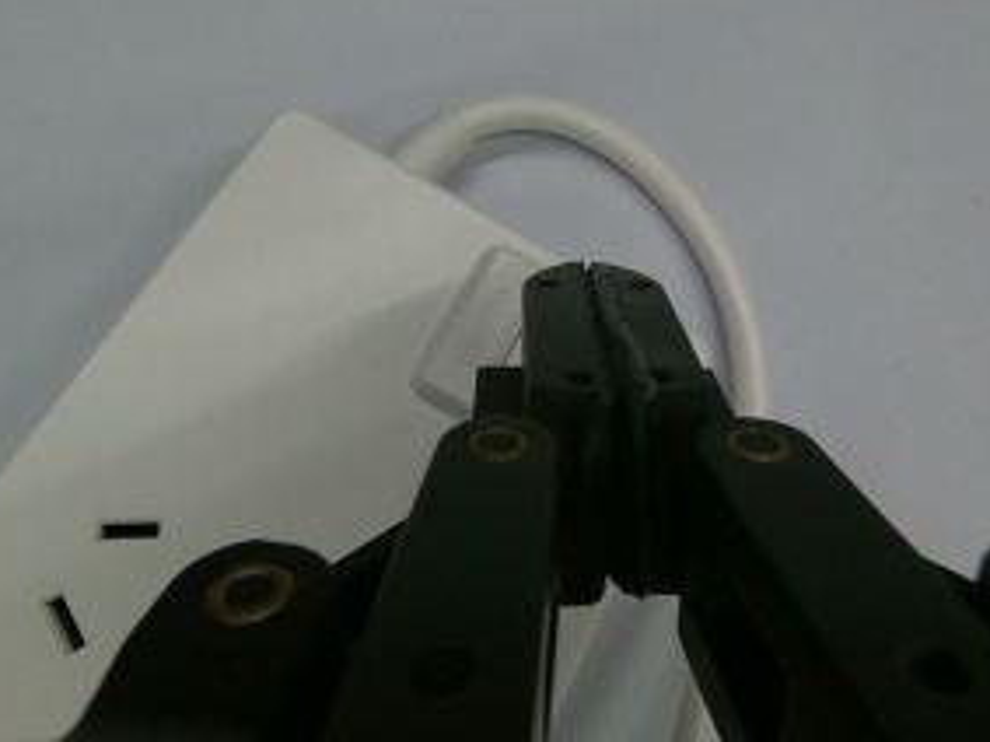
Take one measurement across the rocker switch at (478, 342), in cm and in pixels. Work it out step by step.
Actual size ≈ 3.0 cm
Opposite edges: (437, 409), (531, 257)
Size in pixels = sqrt((531 - 437)^2 + (409 - 257)^2) = 179 px
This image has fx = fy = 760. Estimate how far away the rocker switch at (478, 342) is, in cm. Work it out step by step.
Distance = focal length * actual size / size in pixels = 760 * 3.0 / 179 = 12.7 cm
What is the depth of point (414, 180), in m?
0.131
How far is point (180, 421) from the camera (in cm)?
11.2
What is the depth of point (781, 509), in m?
0.066
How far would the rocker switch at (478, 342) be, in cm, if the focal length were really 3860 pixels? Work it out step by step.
Distance = focal length * actual size / size in pixels = 3860 * 3.0 / 179 = 64.7 cm
